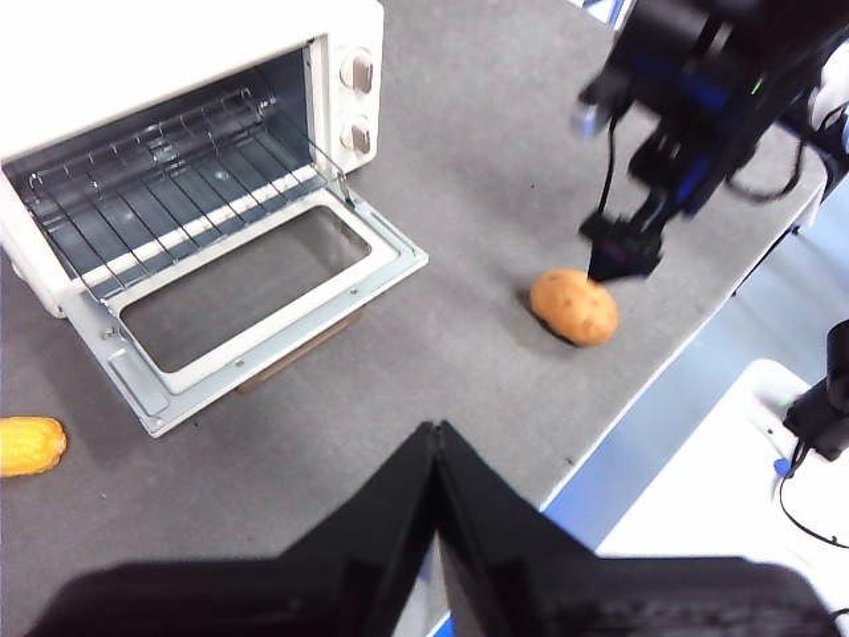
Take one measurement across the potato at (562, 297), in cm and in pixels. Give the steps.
Real size ≈ 9.3 cm
Edge pixels: (536, 278), (612, 332)
Apparent size = √((612 - 536)² + (332 - 278)²) = 93 px
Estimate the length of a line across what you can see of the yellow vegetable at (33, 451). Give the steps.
Real size ≈ 4.2 cm
Edge pixels: (33, 417), (33, 473)
Apparent size = 473 - 417 = 56 px
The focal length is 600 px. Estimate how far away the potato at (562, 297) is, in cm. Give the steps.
Depth = focal length × real size / apparent size = 600 × 9.3 / 93 = 60.0 cm
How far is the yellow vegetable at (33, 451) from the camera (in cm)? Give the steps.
Depth = focal length × real size / apparent size = 600 × 4.2 / 56 = 45.0 cm
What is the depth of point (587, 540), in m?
0.524
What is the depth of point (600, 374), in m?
0.600
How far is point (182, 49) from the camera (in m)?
0.464
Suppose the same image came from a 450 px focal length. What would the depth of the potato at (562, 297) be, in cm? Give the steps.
Depth = focal length × real size / apparent size = 450 × 9.3 / 93 = 45.0 cm
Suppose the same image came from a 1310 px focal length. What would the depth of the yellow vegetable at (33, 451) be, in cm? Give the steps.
Depth = focal length × real size / apparent size = 1310 × 4.2 / 56 = 98.2 cm
